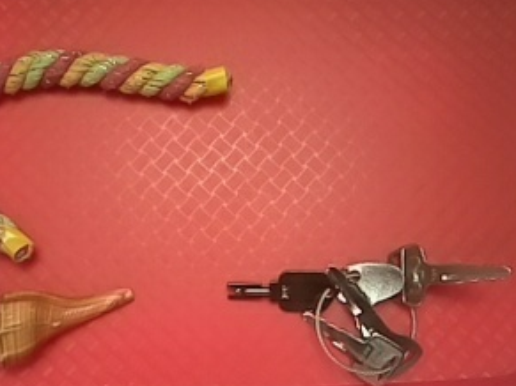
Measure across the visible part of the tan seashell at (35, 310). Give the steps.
Real size ≈ 2.6 cm
Endpoints: (26, 293), (51, 338)
Size in pixels = sqrt((51 - 26)^2 + (338 - 293)^2) = 51 px
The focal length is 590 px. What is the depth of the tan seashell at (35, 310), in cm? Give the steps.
Distance from the camera = focal length * real size / size in pixels = 590 * 2.6 / 51 = 30.1 cm
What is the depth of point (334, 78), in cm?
32.0
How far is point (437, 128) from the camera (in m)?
0.317
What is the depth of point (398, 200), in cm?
31.3
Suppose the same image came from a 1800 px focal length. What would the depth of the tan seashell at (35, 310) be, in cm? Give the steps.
Distance from the camera = focal length * real size / size in pixels = 1800 * 2.6 / 51 = 91.8 cm
